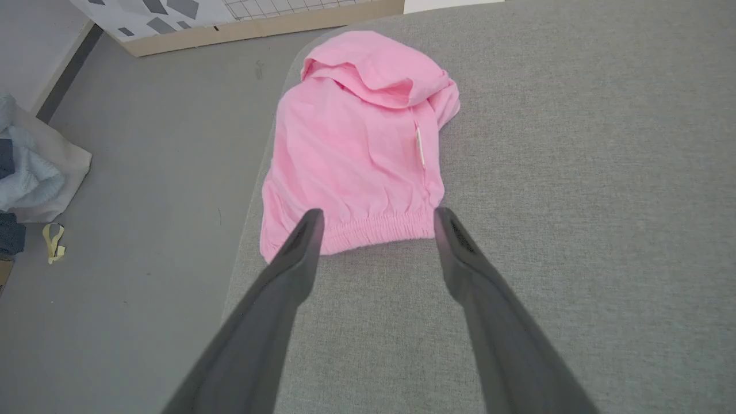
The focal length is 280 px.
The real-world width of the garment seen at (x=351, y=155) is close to 0.130 m.
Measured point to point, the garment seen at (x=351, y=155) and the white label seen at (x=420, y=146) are 0.049 m apart.
